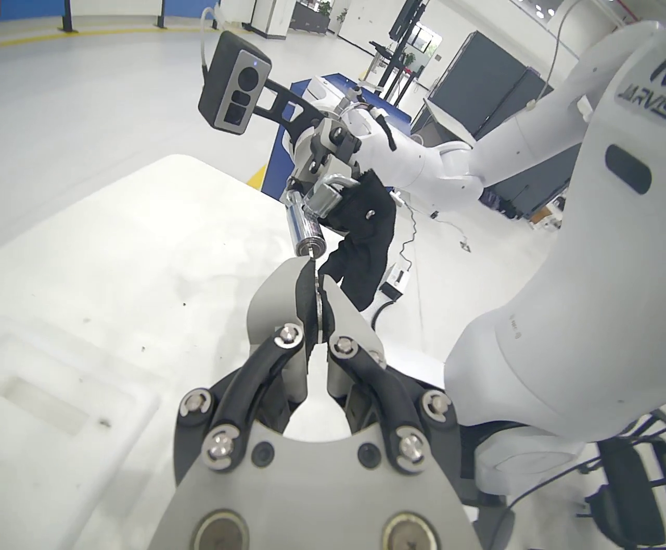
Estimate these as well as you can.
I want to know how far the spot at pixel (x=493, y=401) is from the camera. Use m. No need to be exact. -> 0.36 m
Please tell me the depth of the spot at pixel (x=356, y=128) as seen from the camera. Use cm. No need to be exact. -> 27 cm
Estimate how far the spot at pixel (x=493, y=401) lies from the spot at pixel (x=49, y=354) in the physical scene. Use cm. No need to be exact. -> 59 cm
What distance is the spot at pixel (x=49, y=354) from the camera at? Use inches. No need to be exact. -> 10 in
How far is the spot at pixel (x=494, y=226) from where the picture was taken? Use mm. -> 3123 mm
